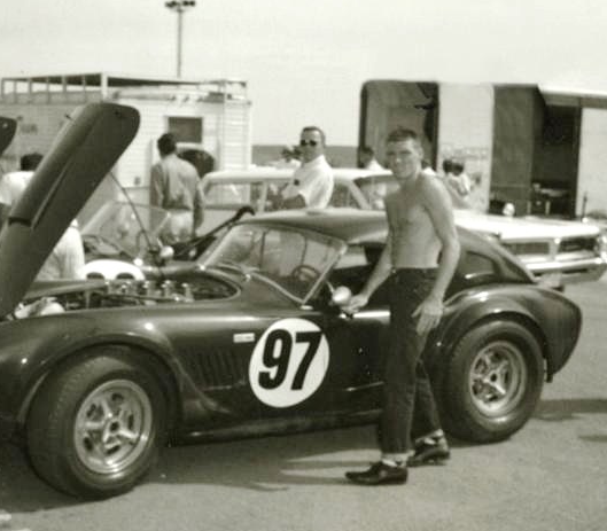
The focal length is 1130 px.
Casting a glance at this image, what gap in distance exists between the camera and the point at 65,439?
5.08m

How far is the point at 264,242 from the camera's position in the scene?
21.3ft

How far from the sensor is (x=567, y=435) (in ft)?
22.4

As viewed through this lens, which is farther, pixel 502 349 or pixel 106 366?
pixel 502 349

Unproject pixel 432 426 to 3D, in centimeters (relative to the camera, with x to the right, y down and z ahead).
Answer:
(68, 86, 602)

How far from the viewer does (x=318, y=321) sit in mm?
5879

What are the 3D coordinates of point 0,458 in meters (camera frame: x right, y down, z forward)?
(-1.63, 1.03, 6.03)

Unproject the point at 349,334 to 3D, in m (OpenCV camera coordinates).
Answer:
(0.24, 0.36, 5.96)

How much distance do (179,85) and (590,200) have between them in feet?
26.1

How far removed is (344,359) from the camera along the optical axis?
5.94m

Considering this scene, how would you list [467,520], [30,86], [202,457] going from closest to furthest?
[467,520], [202,457], [30,86]

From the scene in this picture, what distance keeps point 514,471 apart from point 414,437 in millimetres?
551

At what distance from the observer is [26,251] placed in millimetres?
5482

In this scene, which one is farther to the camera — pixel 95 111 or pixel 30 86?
pixel 30 86

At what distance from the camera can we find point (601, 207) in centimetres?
2120

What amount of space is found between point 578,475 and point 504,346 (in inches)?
37.2

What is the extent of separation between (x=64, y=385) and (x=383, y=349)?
183 cm

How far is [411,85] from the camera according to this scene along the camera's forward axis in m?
19.5

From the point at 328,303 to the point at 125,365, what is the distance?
48.9 inches

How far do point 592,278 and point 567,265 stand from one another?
1.82 feet

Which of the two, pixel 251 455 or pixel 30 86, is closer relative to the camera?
pixel 251 455

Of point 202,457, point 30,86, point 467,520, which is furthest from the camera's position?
point 30,86

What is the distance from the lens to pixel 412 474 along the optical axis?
5.87 m
